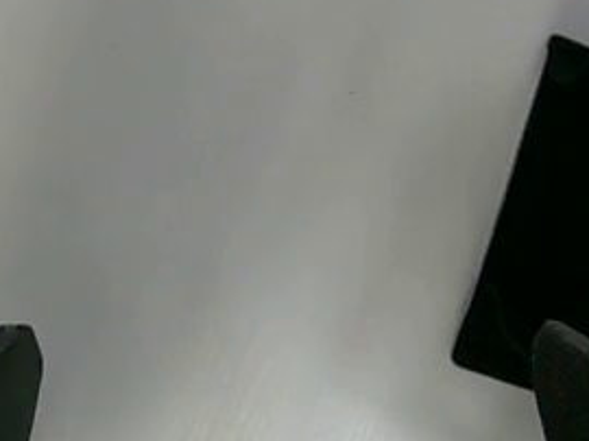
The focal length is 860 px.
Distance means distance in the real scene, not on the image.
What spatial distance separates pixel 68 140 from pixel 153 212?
61 mm

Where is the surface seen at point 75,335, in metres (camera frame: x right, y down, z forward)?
(-0.120, 0.063, 0.461)

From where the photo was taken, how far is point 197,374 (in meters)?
0.476

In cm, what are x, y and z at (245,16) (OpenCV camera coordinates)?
(-2.8, -11.7, 48.9)

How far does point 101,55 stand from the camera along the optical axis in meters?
0.469

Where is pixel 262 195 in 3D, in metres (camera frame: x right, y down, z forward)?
(-0.018, -0.014, 0.488)

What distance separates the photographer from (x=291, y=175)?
492 millimetres

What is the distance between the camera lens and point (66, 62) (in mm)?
465

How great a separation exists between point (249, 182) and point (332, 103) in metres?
0.068

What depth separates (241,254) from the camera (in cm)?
48.3

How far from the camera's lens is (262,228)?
0.487 meters

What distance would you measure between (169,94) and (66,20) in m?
0.069

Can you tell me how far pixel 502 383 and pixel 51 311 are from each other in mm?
269

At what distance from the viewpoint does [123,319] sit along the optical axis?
0.467 m

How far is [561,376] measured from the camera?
14.2cm

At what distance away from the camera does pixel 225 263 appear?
48.1 centimetres

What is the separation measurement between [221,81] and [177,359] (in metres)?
0.158

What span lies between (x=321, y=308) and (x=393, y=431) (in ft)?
0.278
